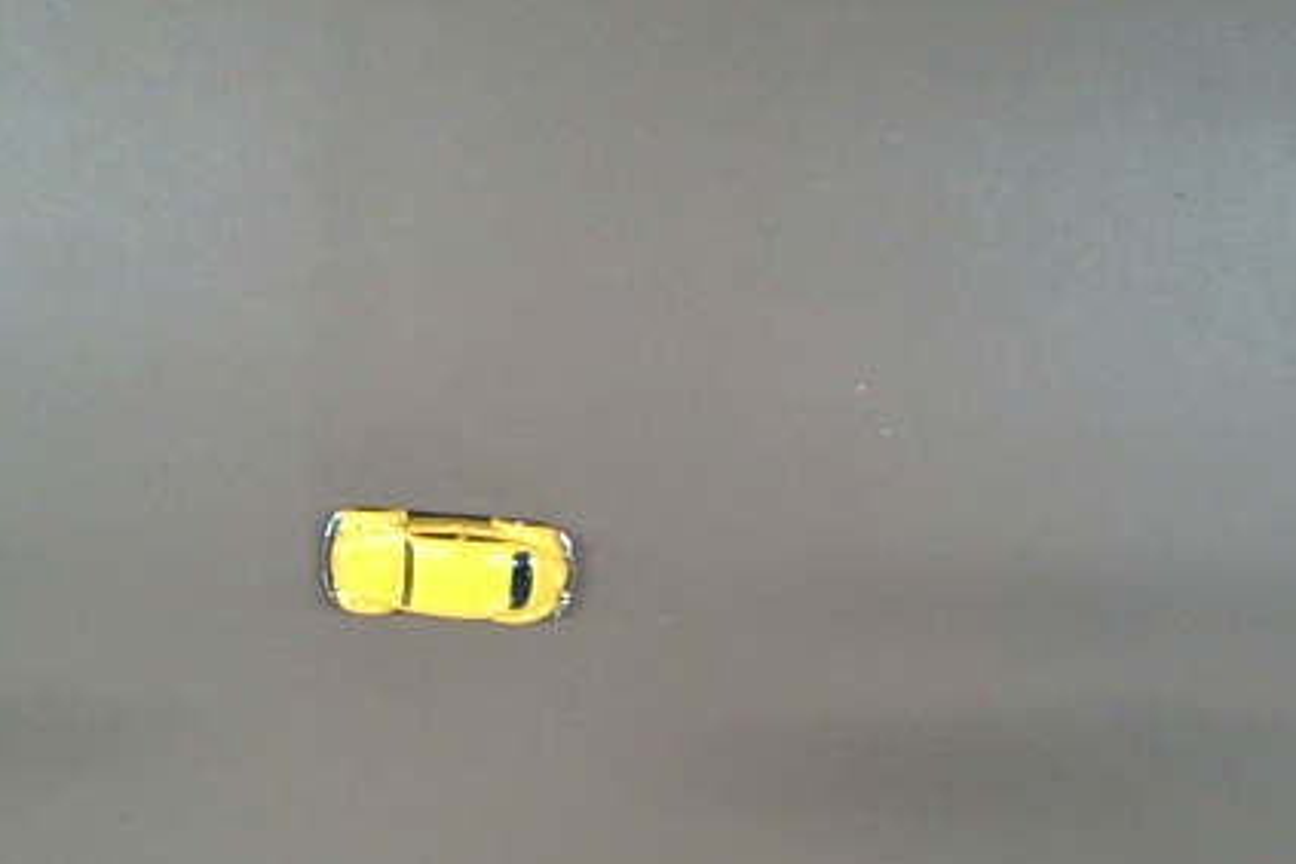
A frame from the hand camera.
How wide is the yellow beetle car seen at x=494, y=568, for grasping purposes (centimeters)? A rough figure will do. In reality, the yellow beetle car seen at x=494, y=568 is 4 cm wide.
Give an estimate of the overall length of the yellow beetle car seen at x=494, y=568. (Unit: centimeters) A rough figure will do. Taking its longest dimension, the yellow beetle car seen at x=494, y=568 measures about 11 cm.
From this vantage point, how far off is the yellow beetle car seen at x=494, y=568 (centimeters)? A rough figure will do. From the lens, the yellow beetle car seen at x=494, y=568 is about 51 cm away.
